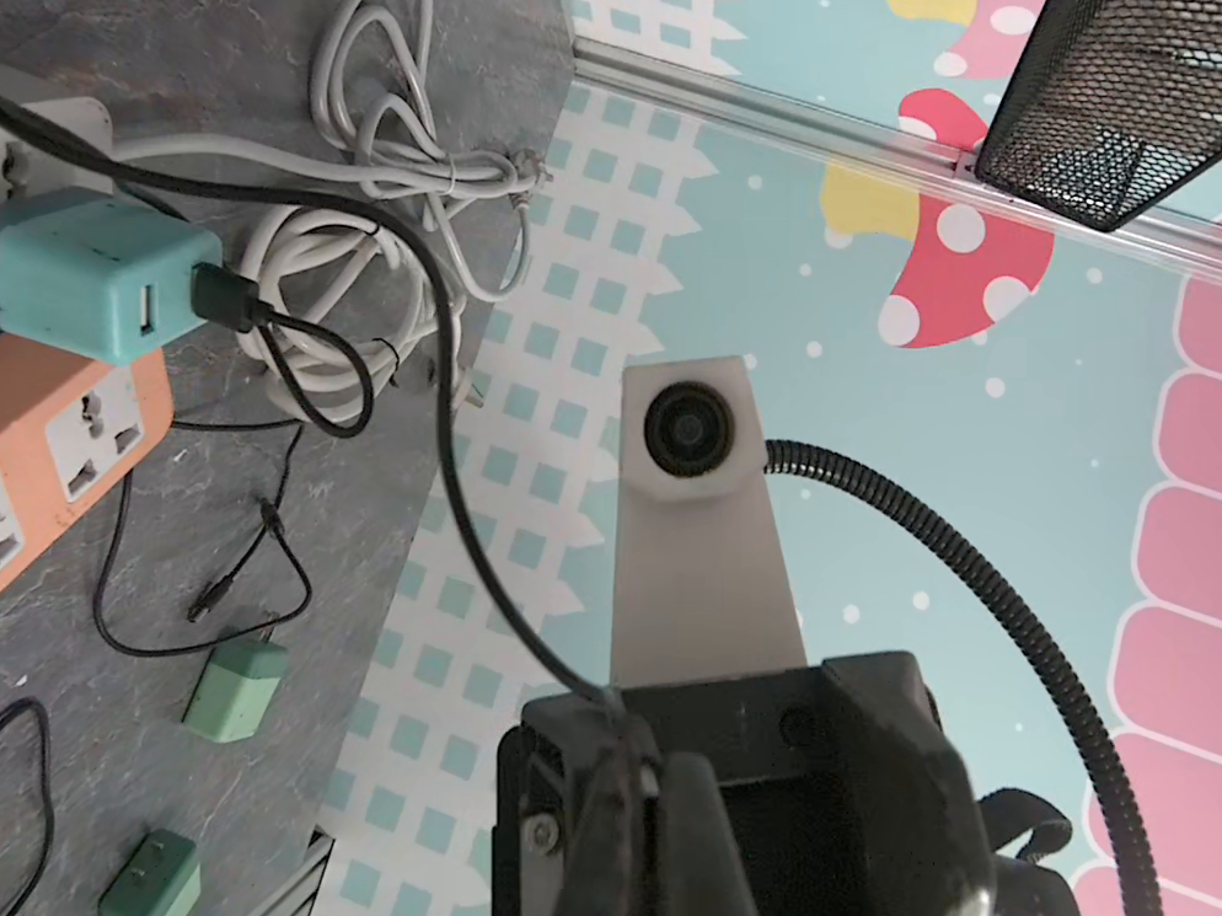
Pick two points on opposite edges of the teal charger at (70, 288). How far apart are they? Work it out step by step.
Real size ≈ 4.1 cm
Edge pixels: (52, 346), (102, 194)
Size in pixels = √((102 - 52)² + (346 - 194)²) = 160 px
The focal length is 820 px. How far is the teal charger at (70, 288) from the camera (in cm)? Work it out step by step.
Depth = focal length · real size / size in pixels = 820 · 4.1 / 160 = 21.0 cm
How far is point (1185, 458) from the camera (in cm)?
76.5
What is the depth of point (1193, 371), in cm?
78.3
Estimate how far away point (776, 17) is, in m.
0.71
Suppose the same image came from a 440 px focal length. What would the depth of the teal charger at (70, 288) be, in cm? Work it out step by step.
Depth = focal length · real size / size in pixels = 440 · 4.1 / 160 = 11.3 cm
